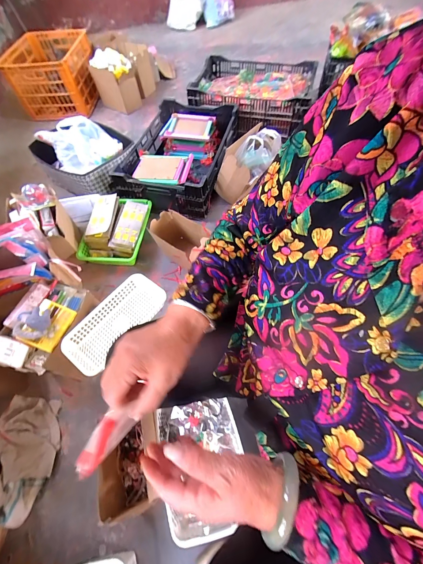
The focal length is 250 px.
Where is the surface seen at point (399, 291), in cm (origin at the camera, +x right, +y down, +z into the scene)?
(11.3, 0.6, 14.7)

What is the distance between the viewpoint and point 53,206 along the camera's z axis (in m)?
0.898

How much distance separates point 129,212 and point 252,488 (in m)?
0.979

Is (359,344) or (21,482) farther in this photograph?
(21,482)

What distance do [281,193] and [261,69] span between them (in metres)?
1.564

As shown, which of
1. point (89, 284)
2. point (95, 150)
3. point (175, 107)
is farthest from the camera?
point (175, 107)

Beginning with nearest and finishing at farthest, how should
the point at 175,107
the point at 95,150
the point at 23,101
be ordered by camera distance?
the point at 95,150, the point at 175,107, the point at 23,101

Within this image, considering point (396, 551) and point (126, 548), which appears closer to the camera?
point (396, 551)

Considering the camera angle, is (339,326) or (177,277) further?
(177,277)

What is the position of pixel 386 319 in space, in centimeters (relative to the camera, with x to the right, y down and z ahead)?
(10.7, 2.3, 15.2)

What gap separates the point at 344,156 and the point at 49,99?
217.7 centimetres

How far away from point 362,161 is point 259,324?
0.581ft

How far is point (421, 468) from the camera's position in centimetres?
16.5

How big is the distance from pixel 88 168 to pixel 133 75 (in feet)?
2.794

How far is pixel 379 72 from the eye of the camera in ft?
0.551

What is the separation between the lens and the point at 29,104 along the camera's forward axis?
1681 mm

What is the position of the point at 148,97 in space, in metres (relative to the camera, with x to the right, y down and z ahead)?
(-0.450, -1.320, 1.766)

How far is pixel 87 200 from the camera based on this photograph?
111.5cm

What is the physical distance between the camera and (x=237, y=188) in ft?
3.471

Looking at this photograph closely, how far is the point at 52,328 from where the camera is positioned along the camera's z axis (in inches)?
24.27

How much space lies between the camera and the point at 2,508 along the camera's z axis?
60.0 centimetres

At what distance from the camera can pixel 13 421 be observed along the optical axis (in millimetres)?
677

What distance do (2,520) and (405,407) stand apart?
0.914m
